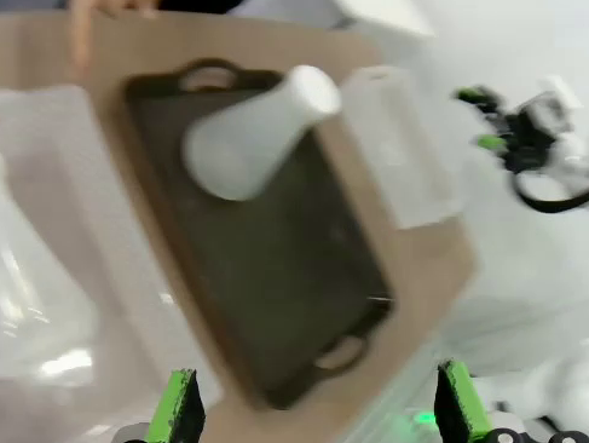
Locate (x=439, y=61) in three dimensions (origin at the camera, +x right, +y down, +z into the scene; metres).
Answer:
(0.546, -0.615, 1.533)

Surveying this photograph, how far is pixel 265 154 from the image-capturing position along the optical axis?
1.448ft

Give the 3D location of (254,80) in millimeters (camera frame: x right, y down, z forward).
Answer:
(-57, -200, 601)

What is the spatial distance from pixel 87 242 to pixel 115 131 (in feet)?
0.425

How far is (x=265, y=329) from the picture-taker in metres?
0.475

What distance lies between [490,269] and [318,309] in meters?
1.479

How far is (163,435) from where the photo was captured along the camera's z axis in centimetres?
10.3

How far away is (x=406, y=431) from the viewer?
0.827 metres

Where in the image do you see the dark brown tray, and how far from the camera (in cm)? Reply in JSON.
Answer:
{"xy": [279, 277], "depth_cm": 51.6}

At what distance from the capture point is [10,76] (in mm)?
360

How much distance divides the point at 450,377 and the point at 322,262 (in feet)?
1.498

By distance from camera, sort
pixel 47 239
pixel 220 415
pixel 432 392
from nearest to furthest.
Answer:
pixel 47 239 → pixel 220 415 → pixel 432 392

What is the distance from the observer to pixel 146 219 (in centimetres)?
42.5

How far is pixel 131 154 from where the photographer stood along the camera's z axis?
1.430 feet

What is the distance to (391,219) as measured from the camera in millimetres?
739

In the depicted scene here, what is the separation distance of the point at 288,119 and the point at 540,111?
0.413 metres

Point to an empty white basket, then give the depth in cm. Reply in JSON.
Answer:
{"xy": [400, 144], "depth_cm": 72.6}

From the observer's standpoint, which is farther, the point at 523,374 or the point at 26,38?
the point at 523,374

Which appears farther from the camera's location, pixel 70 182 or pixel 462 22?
pixel 462 22
